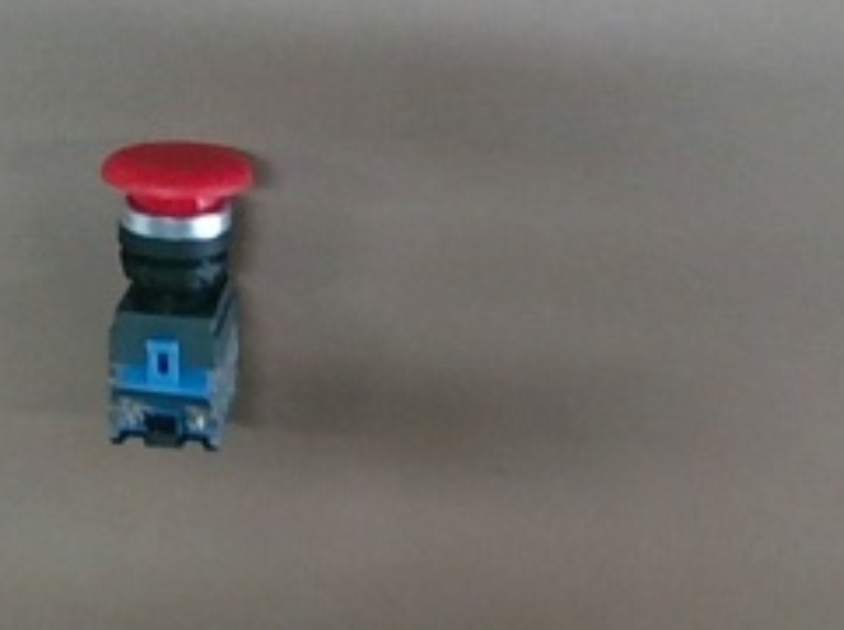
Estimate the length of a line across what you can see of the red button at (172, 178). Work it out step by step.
True size ≈ 3.7 cm
Edge pixels: (106, 178), (253, 178)
Apparent size = 253 − 106 = 147 px
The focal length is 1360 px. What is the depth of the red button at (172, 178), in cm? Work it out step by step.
Distance = focal length × true size / apparent size = 1360 × 3.7 / 147 = 34.2 cm
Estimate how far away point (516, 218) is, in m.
0.386
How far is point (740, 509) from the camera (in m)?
0.416
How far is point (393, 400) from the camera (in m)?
0.401
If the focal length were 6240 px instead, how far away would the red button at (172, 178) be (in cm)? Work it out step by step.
Distance = focal length × true size / apparent size = 6240 × 3.7 / 147 = 157.1 cm
